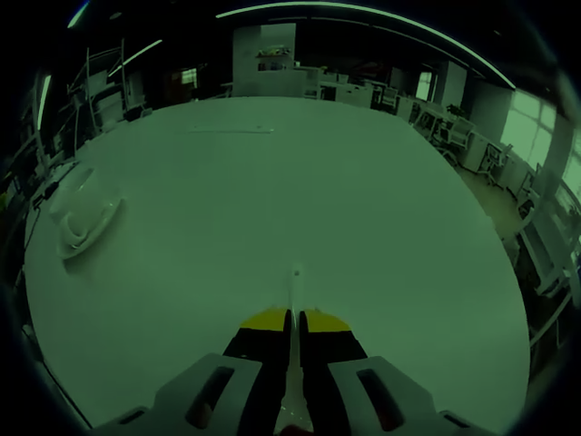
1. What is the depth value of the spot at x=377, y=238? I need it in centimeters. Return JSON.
{"answer_cm": 17.9}
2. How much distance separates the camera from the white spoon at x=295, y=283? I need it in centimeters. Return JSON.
{"answer_cm": 14.3}
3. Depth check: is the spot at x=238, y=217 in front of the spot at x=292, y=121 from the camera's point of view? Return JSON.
{"answer": true}
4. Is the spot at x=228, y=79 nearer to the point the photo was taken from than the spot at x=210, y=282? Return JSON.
{"answer": false}
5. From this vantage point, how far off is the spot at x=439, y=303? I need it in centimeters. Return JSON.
{"answer_cm": 12.4}
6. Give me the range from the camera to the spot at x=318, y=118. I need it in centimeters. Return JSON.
{"answer_cm": 49.0}
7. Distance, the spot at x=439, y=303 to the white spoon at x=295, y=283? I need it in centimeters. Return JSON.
{"answer_cm": 13.4}
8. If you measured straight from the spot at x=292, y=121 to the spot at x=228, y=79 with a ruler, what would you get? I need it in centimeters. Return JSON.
{"answer_cm": 547.8}
